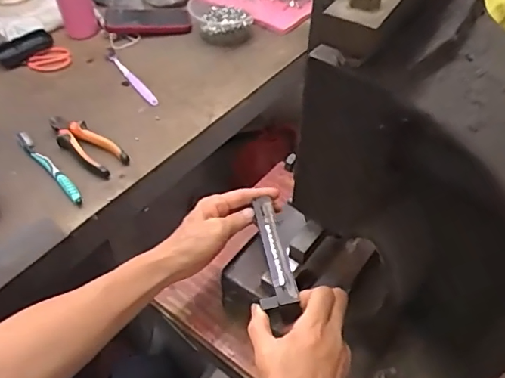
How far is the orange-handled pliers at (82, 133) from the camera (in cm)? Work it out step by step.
Opposite edges: (56, 116), (125, 165)
Real size parallel to the image plane: about 12.8 cm
Size in the image = sqrt((125 - 56)^2 + (165 - 116)^2) = 85 px
Focal length: about 480 px
Depth = focal length * real size / size in the image = 480 * 12.8 / 85 = 72.3 cm
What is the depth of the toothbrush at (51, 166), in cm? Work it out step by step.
Opposite edges: (17, 133), (82, 203)
Real size parallel to the image plane: about 13.8 cm
Size in the image = sqrt((82 - 17)^2 + (203 - 133)^2) = 96 px
Depth = focal length * real size / size in the image = 480 * 13.8 / 96 = 69.0 cm
